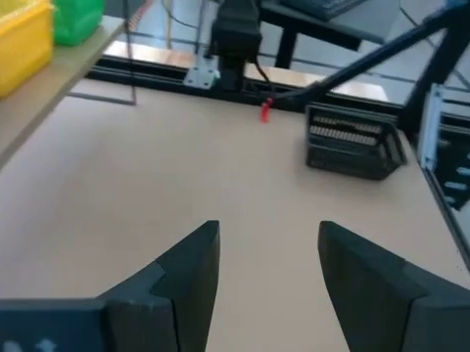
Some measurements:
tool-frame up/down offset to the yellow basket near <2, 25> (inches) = up by 3.4
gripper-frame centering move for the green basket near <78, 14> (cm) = left by 20.5; up by 11.2
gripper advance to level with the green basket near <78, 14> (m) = 0.320
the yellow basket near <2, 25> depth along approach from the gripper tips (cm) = 19.3
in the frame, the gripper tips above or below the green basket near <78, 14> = below
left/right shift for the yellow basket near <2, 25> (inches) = left by 8.3
